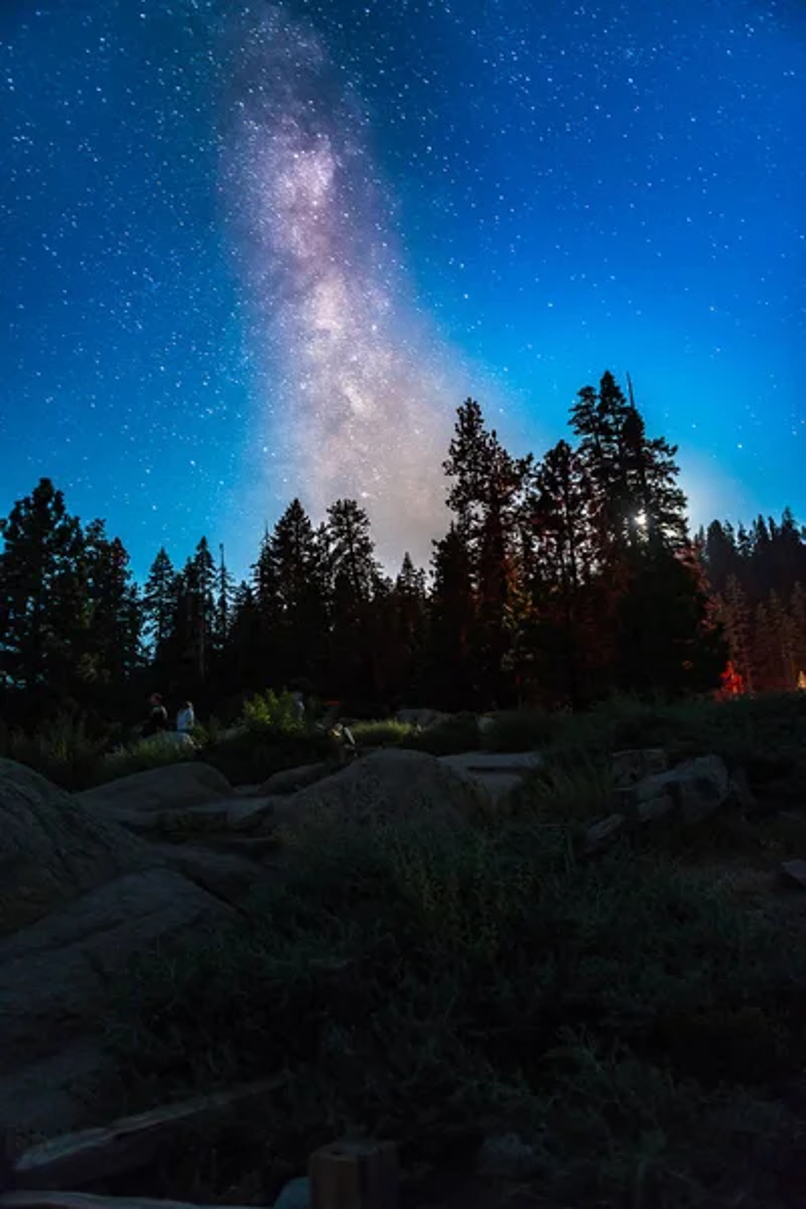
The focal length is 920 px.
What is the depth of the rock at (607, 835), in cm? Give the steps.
Edge pixels: (585, 848), (624, 816)
Real size ≈ 34.4 cm
Size in the image = sqrt((624 - 585)^2 + (848 - 816)^2) = 50 px
Distance = focal length * real size / size in the image = 920 * 34.4 / 50 = 633.0 cm
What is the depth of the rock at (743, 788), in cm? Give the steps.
Edge pixels: (731, 770), (751, 814)
Real size ≈ 39.9 cm
Size in the image = sqrt((751 - 731)^2 + (814 - 770)^2) = 48 px
Distance = focal length * real size / size in the image = 920 * 39.9 / 48 = 764.8 cm
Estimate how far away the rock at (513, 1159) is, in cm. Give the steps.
Edge pixels: (477, 1159), (543, 1159)
Real size ≈ 19.3 cm
Size in the image = 543 - 477 = 66 px
Distance = focal length * real size / size in the image = 920 * 19.3 / 66 = 269.0 cm
